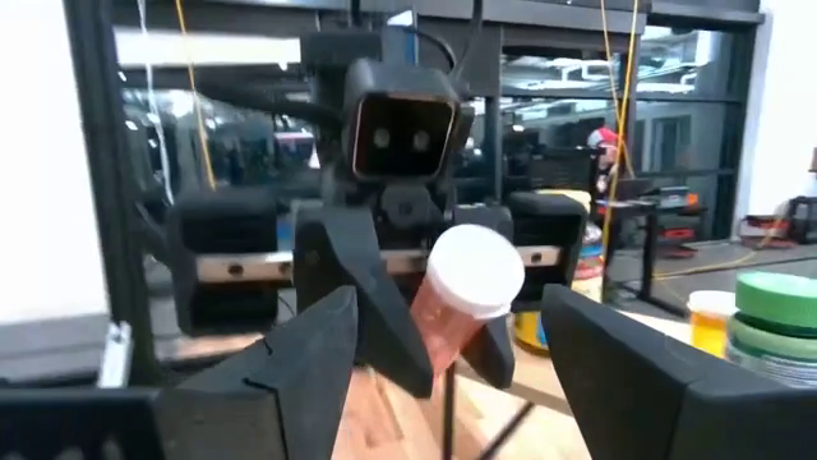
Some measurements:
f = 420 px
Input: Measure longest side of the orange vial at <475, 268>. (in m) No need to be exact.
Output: 0.04
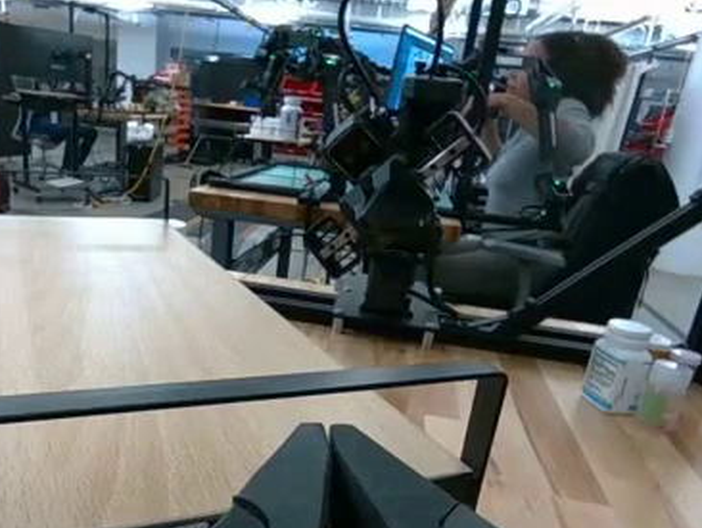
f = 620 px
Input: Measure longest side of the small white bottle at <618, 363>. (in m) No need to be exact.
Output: 0.09
